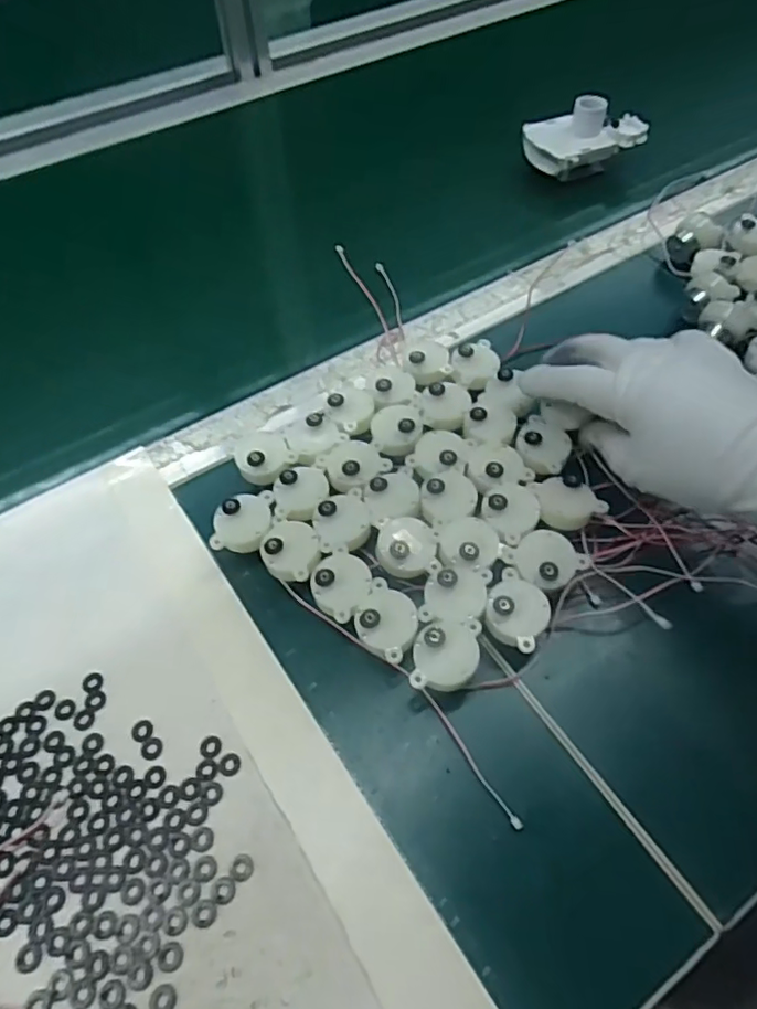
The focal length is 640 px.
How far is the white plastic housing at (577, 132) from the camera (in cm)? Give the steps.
Edge pixels: (533, 168), (637, 116)
Real span ≈ 10.5 cm
Span in the image = sqrt((637 - 533)^2 + (168 - 116)^2) = 116 px
Depth = focal length * real span / span in the image = 640 * 10.5 / 116 = 57.9 cm
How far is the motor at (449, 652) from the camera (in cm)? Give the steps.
Edge pixels: (444, 620), (444, 692)
Real span ≈ 3.7 cm
Span in the image = 692 - 620 = 72 px
Depth = focal length * real span / span in the image = 640 * 3.7 / 72 = 32.9 cm
